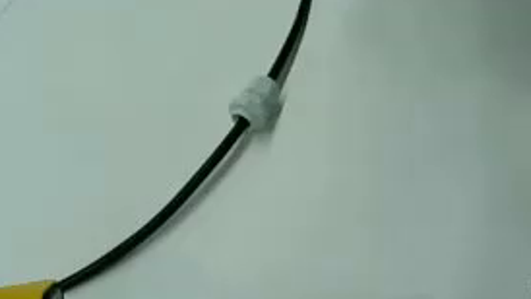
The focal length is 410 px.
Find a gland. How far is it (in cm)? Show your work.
Position in the image: (254, 105)
Edges: (246, 122), (275, 82)
Size in the image = sqrt((275 - 246)**2 + (122 - 82)**2) = 49 px
Physical size ~ 3.0 cm
Distance = focal length * physical size / size in the image = 410 * 3.0 / 49 = 25.1 cm
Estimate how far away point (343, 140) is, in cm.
23.7
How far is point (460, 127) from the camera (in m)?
0.23
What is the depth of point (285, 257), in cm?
20.0
